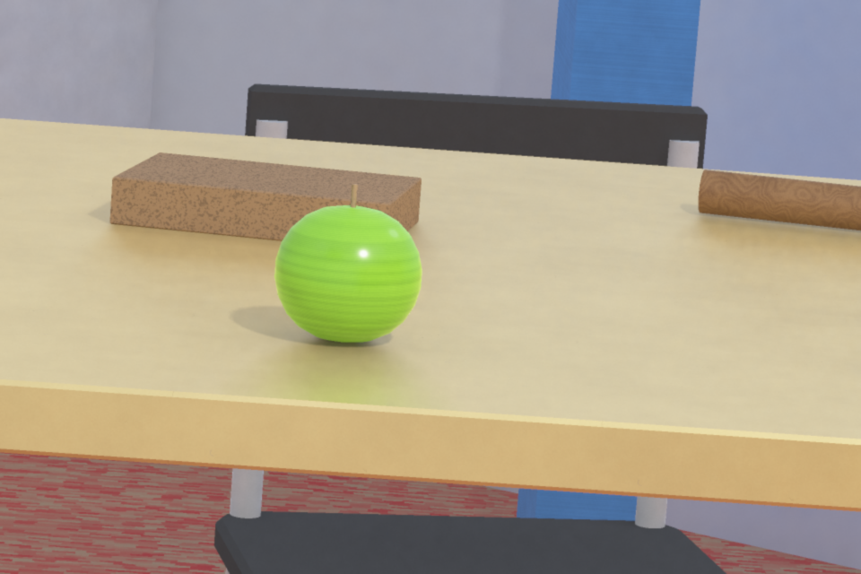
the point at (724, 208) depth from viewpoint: 1.99 m.
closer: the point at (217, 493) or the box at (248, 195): The box at (248, 195).
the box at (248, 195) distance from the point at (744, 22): 3.34 m.
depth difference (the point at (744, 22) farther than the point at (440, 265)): 3.31 m.
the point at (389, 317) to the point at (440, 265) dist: 0.24 m.
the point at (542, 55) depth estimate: 5.26 m.
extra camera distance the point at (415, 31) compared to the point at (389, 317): 3.86 m.
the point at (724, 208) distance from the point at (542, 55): 3.29 m.
